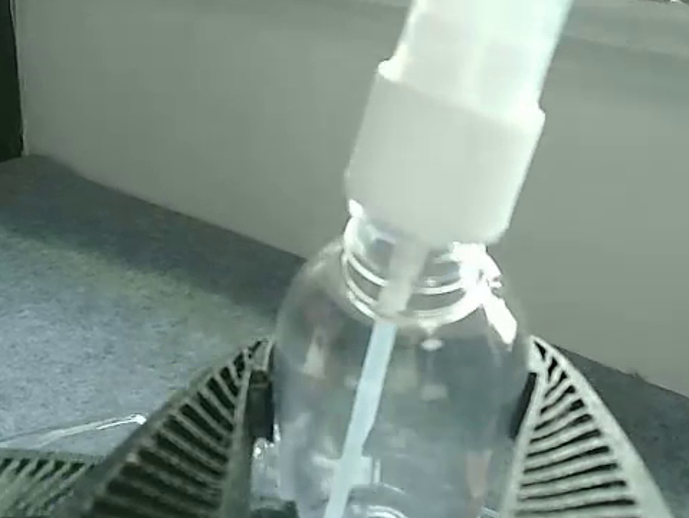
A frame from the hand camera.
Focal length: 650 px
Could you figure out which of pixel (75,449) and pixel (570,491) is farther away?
pixel (75,449)
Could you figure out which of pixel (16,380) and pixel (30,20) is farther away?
pixel (30,20)
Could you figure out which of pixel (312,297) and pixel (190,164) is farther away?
pixel (190,164)
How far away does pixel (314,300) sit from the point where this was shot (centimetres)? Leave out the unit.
10.7
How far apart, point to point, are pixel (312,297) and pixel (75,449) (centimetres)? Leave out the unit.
31.4
